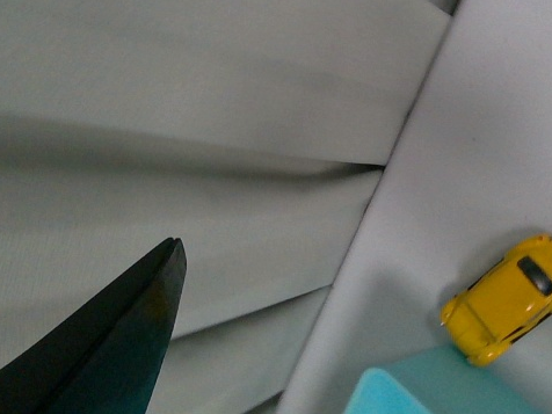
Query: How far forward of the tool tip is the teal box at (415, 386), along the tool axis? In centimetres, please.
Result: approximately 8.8 cm
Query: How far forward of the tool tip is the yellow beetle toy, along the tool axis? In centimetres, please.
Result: approximately 13.1 cm
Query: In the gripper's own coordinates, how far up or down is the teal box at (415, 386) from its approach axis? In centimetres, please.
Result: 19.4 cm down
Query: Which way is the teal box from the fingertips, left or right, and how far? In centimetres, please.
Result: 4.7 cm right
